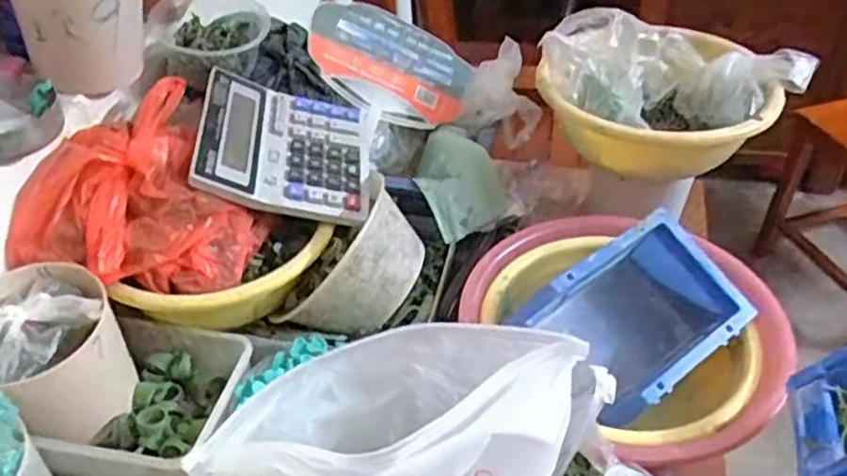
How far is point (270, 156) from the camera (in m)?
0.676
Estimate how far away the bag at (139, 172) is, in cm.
64.3
